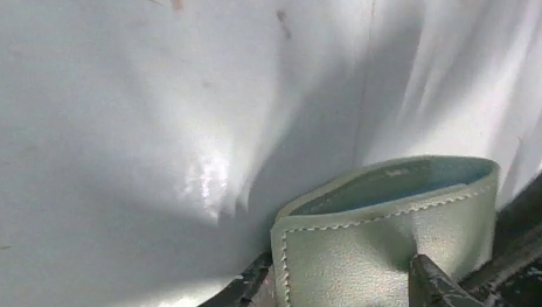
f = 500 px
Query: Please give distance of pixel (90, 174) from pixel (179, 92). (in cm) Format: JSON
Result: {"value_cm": 2.2}
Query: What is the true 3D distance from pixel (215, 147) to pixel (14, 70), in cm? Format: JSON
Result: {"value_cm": 4.3}
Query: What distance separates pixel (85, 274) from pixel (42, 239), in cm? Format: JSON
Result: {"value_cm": 1.4}
